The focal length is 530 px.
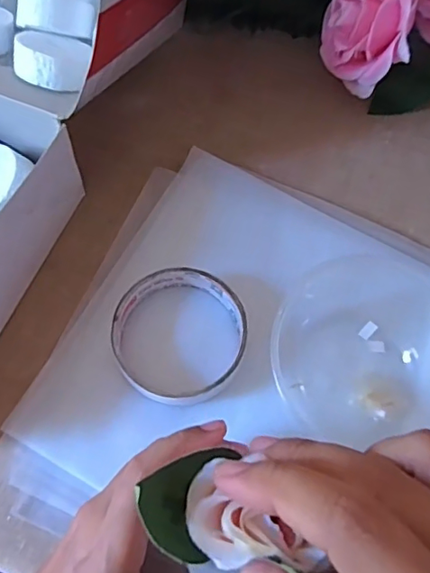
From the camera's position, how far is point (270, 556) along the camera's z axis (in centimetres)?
15.7

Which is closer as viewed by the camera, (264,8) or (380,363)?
(380,363)

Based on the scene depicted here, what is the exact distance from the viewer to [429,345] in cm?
34.2

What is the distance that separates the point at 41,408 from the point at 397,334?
0.227m

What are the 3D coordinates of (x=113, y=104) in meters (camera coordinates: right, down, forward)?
(-0.077, -0.138, 0.395)

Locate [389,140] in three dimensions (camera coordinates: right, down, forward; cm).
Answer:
(13.8, -11.5, 41.4)

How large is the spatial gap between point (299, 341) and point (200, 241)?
96 mm

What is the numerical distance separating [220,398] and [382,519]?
197 mm

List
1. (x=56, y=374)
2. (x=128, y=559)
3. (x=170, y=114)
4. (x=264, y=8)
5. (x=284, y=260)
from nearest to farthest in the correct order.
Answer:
(x=128, y=559), (x=56, y=374), (x=284, y=260), (x=170, y=114), (x=264, y=8)

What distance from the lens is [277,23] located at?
45.3cm

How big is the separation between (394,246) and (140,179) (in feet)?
0.611

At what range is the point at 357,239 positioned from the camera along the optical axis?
37.4cm

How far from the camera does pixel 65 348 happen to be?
1.102 feet

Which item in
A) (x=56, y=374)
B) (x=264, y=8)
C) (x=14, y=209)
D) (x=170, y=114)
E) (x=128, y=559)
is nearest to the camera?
(x=128, y=559)

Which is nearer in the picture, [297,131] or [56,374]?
[56,374]

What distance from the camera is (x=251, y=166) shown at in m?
0.398

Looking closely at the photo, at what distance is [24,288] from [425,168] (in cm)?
30.6

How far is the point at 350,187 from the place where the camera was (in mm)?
398

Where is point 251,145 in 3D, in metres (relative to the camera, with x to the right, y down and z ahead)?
(0.029, -0.110, 0.408)

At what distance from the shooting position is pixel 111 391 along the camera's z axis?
33.2 cm

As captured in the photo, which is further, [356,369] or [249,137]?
[249,137]

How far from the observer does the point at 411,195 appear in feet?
1.295

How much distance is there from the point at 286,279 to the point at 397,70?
206 mm
